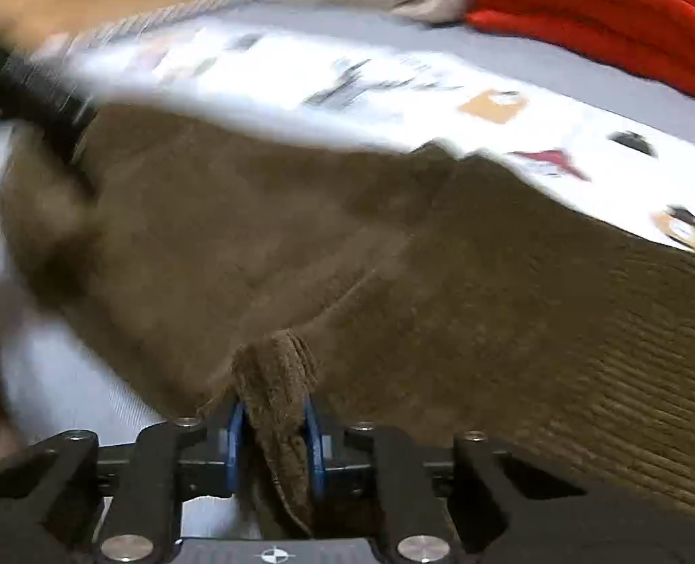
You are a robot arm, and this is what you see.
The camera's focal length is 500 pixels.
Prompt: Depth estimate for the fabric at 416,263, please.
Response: 0.254 meters

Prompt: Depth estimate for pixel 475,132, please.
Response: 0.489 meters

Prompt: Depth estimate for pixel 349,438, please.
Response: 0.100 meters

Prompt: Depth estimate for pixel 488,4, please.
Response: 0.886 meters

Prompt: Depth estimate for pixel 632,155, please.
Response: 0.476 meters

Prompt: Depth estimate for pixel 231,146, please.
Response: 0.386 meters

